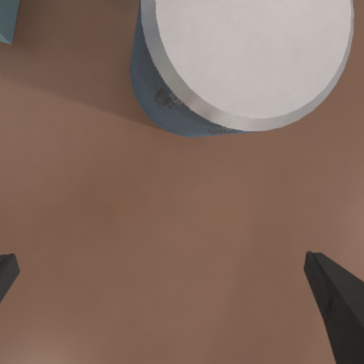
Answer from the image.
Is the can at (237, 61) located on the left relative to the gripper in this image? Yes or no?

no

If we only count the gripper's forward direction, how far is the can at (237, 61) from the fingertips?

4.2 cm

